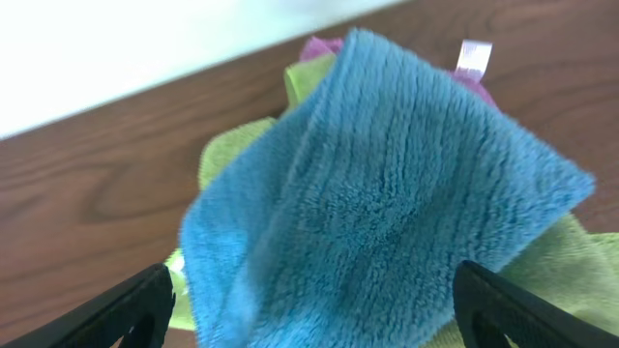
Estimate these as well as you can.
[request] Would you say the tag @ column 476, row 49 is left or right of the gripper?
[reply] Confirmed: right.
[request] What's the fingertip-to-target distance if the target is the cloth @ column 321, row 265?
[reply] Around 4.1 centimeters to the cloth @ column 321, row 265.
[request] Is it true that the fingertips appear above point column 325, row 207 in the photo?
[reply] No.
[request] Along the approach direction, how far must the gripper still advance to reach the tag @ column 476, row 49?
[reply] Estimated 18.8 centimeters.
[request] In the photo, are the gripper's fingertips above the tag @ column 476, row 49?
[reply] No.
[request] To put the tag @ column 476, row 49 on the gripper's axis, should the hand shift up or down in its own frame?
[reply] For pointing at the tag @ column 476, row 49, the required vertical shift in the gripper's frame is up.
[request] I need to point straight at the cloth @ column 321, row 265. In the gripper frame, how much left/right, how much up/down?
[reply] Go 0.6 centimeters to the right and 2.1 centimeters down.
